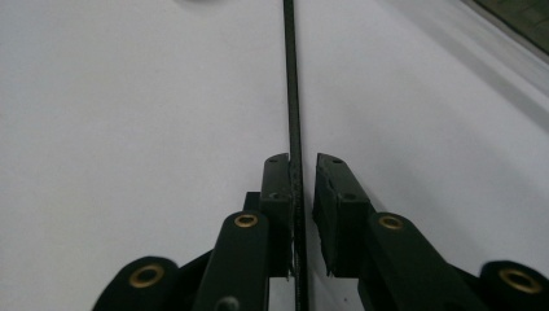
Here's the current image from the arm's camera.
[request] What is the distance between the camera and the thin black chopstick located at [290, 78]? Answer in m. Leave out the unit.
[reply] 0.14
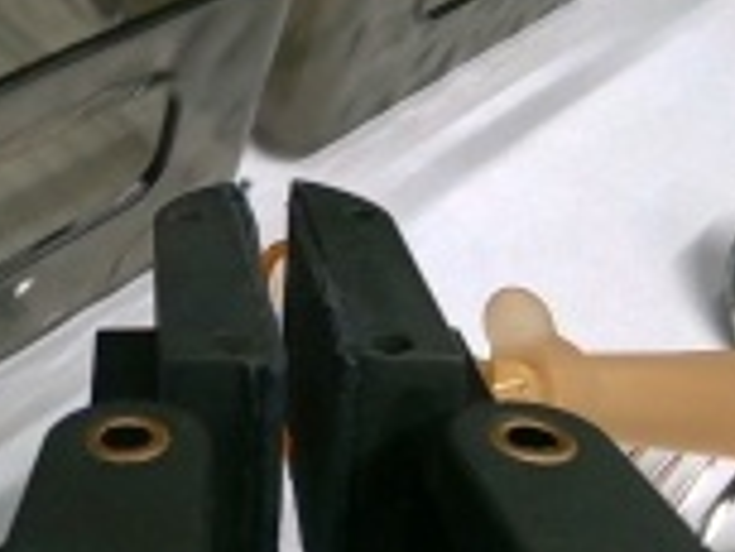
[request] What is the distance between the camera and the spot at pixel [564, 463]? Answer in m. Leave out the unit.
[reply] 0.07
